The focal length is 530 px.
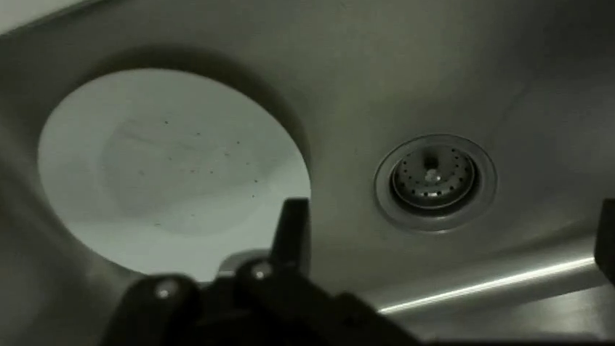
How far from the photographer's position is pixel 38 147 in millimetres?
473

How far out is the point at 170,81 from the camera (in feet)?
1.376

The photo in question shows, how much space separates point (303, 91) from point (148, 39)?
12.6 cm

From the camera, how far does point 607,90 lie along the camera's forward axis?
16.61 inches

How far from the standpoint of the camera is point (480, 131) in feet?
1.488

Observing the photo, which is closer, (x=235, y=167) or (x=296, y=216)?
(x=296, y=216)

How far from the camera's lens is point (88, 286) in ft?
1.746

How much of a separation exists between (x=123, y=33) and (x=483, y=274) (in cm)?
40.7

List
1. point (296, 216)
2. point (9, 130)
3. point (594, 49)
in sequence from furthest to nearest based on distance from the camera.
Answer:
point (9, 130) → point (594, 49) → point (296, 216)

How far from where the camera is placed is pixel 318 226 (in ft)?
1.740

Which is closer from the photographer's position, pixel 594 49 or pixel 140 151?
pixel 594 49

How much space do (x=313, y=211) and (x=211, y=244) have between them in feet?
0.339

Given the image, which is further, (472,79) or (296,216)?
(472,79)

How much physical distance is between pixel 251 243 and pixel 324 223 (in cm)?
7.2

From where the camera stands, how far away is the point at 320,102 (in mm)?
445

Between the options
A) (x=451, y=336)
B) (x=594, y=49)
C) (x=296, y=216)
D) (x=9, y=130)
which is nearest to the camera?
(x=296, y=216)

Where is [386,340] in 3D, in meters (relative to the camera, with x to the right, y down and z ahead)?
(0.013, 0.027, 0.087)

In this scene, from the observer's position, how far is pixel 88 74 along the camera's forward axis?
446 mm

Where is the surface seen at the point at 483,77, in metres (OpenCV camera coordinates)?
(0.143, -0.078, 0.422)

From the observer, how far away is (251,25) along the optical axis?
409mm

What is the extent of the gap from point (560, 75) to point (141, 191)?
375 mm

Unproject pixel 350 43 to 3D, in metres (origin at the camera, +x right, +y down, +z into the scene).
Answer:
(0.033, -0.101, 0.412)

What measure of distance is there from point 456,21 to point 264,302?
1.125ft
